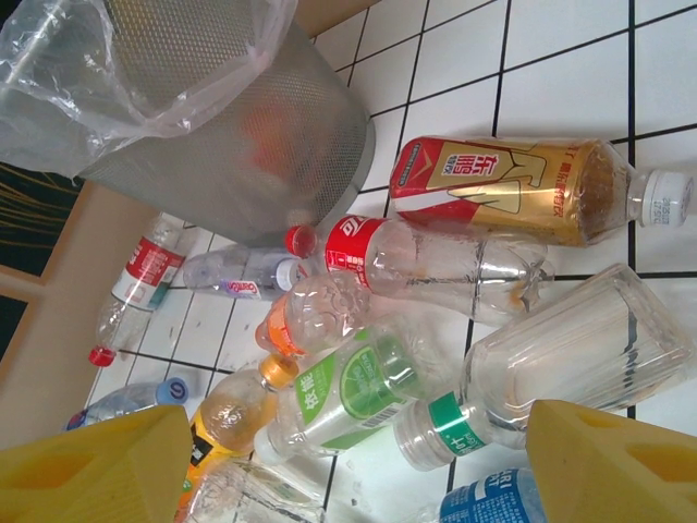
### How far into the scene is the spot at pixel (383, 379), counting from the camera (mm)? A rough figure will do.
277 millimeters

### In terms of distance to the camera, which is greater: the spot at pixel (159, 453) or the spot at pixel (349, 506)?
the spot at pixel (349, 506)

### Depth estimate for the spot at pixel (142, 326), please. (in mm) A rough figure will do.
624 millimeters

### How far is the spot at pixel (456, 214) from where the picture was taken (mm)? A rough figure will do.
294 millimeters

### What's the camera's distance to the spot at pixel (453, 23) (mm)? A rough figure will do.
453 millimeters

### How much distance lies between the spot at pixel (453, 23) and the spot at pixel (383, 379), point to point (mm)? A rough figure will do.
385 millimeters

